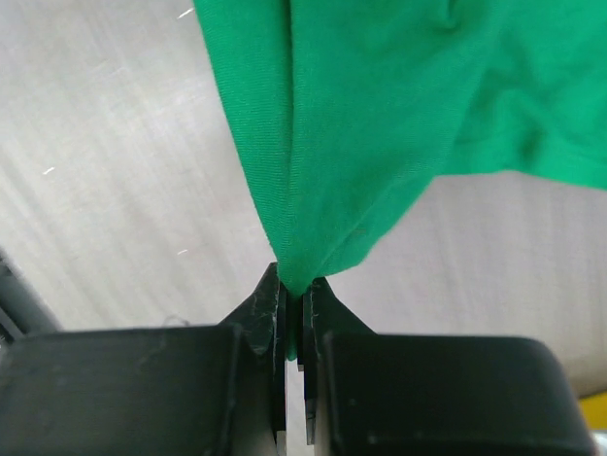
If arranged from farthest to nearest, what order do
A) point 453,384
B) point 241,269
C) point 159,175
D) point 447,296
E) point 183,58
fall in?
1. point 447,296
2. point 241,269
3. point 159,175
4. point 183,58
5. point 453,384

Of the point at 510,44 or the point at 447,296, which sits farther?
the point at 447,296

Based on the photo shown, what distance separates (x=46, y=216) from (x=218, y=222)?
0.357 feet

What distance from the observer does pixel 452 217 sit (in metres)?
0.269

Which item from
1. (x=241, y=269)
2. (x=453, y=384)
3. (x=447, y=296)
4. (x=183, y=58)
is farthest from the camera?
(x=447, y=296)

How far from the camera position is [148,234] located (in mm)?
253

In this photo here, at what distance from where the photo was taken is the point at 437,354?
0.033 meters

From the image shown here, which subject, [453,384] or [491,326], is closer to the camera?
[453,384]

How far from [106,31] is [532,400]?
247 millimetres

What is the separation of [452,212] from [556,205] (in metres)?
0.079

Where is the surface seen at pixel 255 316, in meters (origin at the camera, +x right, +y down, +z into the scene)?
(-0.011, 0.021, 0.090)

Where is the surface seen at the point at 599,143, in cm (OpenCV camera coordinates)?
(19.7, -5.6, 24.9)

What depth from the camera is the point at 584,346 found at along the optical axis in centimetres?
33.3

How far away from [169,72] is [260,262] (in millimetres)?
133

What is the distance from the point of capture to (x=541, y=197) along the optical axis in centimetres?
27.0

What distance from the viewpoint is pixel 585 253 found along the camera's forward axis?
293 millimetres

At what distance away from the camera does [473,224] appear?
0.896 feet

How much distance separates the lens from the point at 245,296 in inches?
10.99

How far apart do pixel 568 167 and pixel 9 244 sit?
0.378m

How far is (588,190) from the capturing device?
0.271m

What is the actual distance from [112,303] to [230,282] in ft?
0.283

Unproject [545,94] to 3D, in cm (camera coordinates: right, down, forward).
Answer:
(15.4, -8.5, 23.9)

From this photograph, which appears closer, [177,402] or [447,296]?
[177,402]
